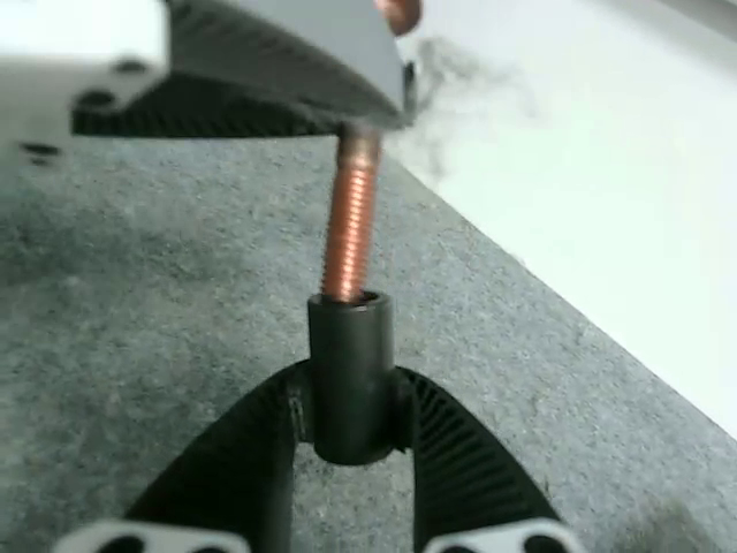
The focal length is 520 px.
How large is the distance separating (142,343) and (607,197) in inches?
14.10

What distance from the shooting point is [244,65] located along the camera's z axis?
0.216 feet

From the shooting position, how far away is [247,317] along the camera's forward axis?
268mm

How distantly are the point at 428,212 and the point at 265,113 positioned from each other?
0.37 metres

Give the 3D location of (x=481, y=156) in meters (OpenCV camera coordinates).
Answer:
(0.091, -0.110, 0.475)

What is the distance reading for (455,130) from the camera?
485mm

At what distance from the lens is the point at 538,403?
0.32 metres

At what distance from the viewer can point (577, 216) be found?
17.22 inches

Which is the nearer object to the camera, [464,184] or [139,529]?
[139,529]

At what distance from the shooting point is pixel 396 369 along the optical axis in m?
0.12

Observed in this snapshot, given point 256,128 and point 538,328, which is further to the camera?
point 538,328

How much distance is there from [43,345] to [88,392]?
28 millimetres

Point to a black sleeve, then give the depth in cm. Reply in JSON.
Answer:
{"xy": [350, 368], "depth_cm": 10.8}

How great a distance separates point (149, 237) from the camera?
28.1 cm

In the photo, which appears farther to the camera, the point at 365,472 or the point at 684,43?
the point at 684,43

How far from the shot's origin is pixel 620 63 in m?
0.40

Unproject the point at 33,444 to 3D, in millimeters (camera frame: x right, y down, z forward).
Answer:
(-119, 57, 178)

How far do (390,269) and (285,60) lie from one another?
30.1cm
